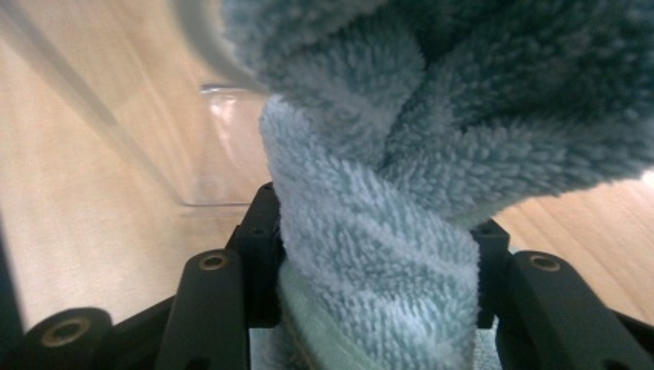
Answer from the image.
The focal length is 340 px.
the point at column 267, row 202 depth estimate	0.089 m
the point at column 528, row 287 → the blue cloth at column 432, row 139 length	0.034 m
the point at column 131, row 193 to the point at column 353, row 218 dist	0.145 m
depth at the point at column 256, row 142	0.180 m
